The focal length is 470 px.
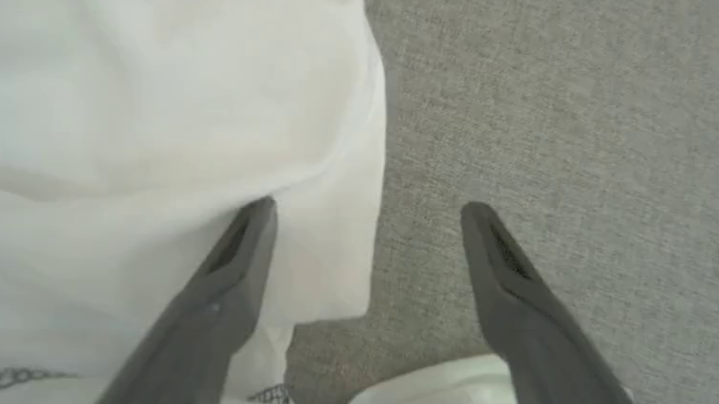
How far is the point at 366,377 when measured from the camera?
132 millimetres

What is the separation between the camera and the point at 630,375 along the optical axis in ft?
0.471

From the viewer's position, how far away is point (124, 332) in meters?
0.108

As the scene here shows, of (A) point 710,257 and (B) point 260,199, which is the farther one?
(A) point 710,257

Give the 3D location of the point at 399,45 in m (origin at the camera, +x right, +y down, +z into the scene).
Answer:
(0.012, -0.045, 0.132)

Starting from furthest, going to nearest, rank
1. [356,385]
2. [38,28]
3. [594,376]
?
[356,385]
[38,28]
[594,376]

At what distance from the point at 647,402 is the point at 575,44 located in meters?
0.110

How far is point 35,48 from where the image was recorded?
10.4 cm

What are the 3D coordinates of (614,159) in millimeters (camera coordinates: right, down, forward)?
(78, -13, 143)

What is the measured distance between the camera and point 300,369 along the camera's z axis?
0.424 ft

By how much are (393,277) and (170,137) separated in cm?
6.9

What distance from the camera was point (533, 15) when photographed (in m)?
0.138

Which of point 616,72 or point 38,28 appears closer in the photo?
point 38,28

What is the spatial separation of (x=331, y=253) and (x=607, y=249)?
8.5cm

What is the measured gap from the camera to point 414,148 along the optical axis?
0.438 ft

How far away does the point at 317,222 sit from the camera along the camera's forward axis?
0.119 m

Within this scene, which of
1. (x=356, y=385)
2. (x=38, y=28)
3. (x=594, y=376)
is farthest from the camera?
(x=356, y=385)

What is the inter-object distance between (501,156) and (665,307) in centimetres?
6.9

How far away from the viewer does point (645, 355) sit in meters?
0.144

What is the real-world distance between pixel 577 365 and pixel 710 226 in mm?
111

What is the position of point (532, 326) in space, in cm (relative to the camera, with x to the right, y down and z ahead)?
(2.8, 2.0, 7.7)

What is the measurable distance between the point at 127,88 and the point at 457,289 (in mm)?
101

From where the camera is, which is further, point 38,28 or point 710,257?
point 710,257
